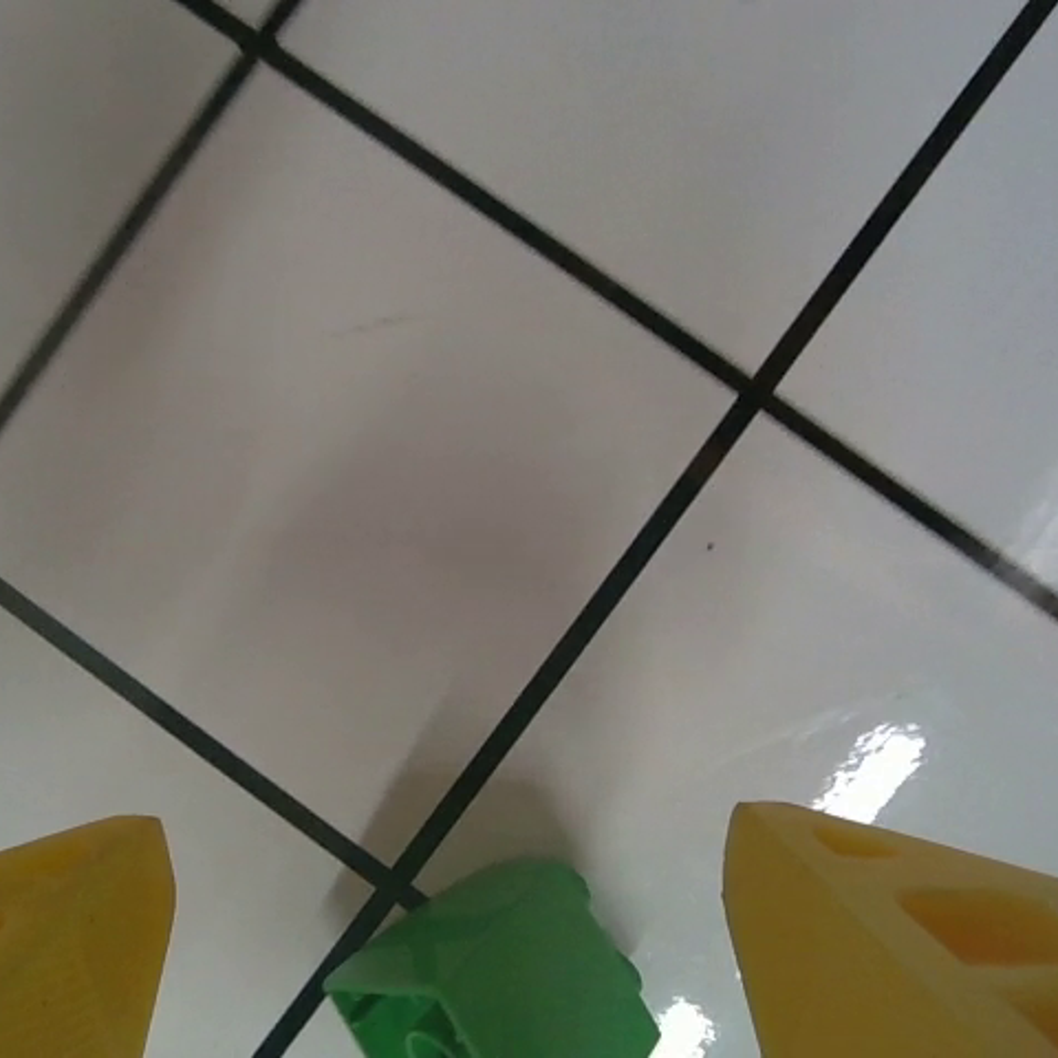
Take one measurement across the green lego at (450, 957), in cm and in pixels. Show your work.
Real size ≈ 4.2 cm
Edge pixels: (351, 957), (627, 957)
Apparent size = 627 - 351 = 276 px
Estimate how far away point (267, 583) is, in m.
0.144
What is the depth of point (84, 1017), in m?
0.072
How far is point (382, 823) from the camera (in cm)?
14.3
